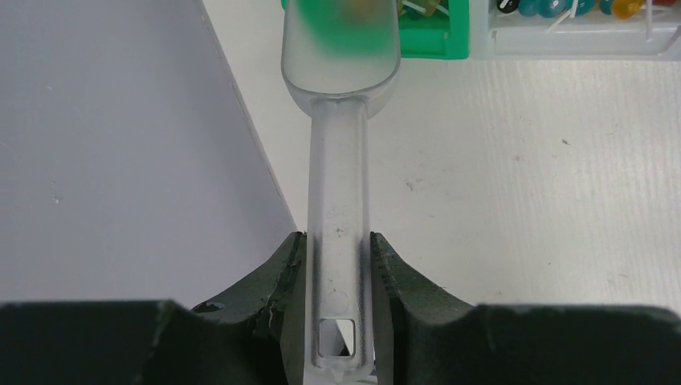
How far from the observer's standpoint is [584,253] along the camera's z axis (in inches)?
11.78

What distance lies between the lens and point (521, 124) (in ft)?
0.912

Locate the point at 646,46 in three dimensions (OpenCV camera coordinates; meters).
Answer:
(0.171, -0.086, 0.196)

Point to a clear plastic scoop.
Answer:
(339, 160)

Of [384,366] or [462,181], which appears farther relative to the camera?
[462,181]

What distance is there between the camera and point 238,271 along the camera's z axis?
0.423 m

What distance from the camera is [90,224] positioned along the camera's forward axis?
0.293 meters

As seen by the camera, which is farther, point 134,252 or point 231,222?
point 231,222

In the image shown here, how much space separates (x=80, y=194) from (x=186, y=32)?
0.218 meters

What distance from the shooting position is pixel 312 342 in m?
0.122

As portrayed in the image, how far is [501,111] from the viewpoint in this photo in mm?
280

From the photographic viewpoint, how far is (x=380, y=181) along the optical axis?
362 millimetres

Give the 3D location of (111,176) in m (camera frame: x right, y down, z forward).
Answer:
(-0.211, -0.017, 0.310)

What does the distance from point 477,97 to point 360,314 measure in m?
0.226

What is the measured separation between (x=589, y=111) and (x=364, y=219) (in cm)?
22.1

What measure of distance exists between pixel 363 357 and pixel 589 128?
0.247 metres

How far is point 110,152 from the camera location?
312 mm

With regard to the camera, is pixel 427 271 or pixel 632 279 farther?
pixel 427 271
